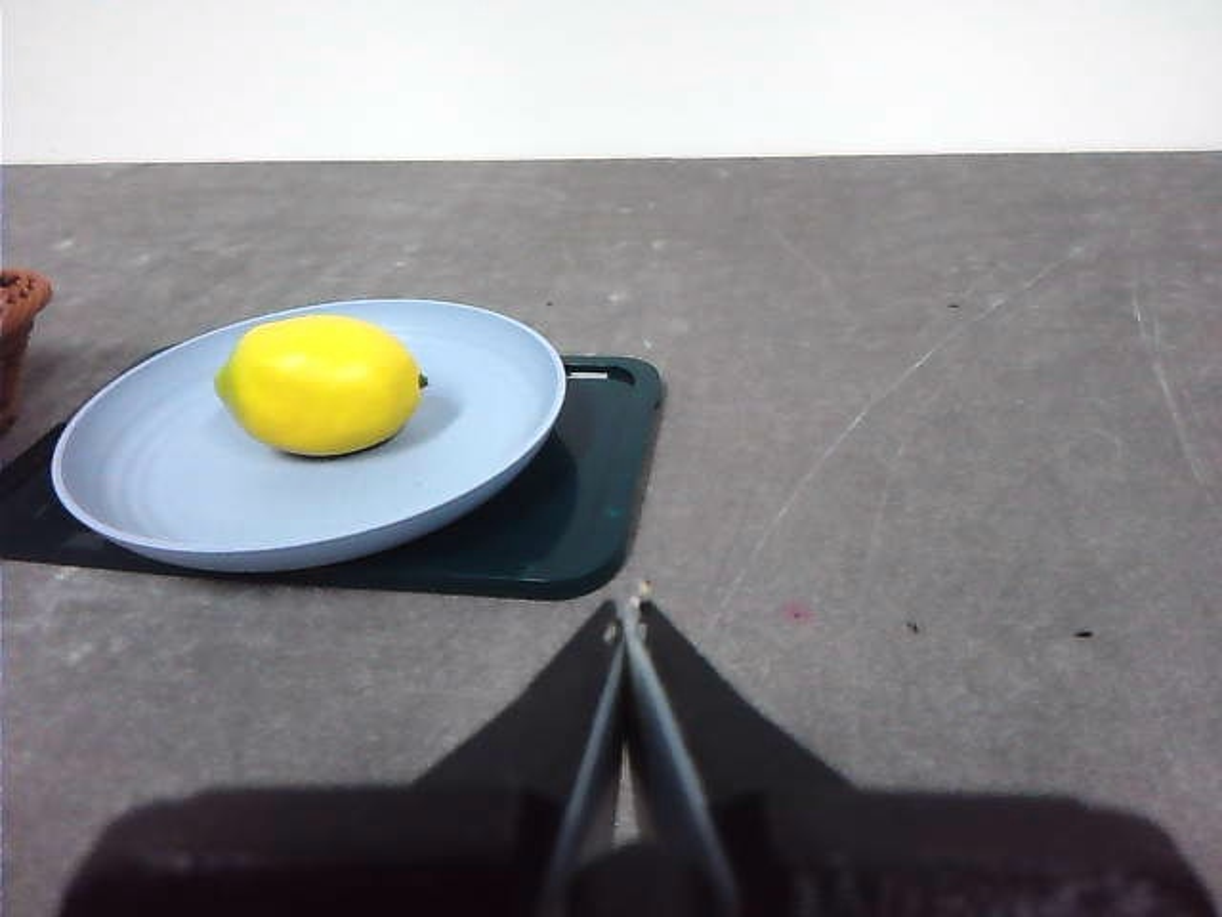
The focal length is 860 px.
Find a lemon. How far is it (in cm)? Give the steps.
Location: (312, 383)
Edges: (224, 401), (418, 369)
Size in pixels = sqrt((418 - 224)^2 + (401 - 369)^2) = 197 px
Real size: about 7.4 cm
Distance from the camera = focal length * real size / size in pixels = 860 * 7.4 / 197 = 32.3 cm
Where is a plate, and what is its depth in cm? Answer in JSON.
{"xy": [155, 467], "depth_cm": 35.1}
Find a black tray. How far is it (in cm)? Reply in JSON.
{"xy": [548, 539], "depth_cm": 31.7}
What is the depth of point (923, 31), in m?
0.648
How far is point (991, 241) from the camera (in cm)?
53.7
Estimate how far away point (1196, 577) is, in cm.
29.2
